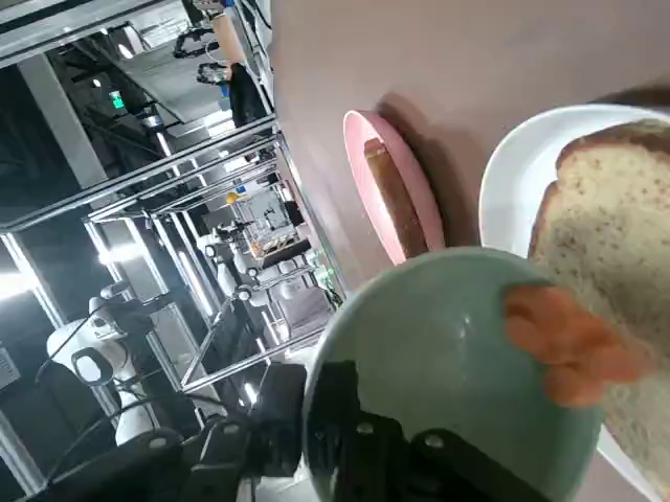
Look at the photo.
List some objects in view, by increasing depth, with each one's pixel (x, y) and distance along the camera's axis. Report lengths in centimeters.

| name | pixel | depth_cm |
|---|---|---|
| bread slice | [601, 230] | 14.2 |
| white plate | [518, 173] | 19.5 |
| pink plate | [360, 127] | 41.3 |

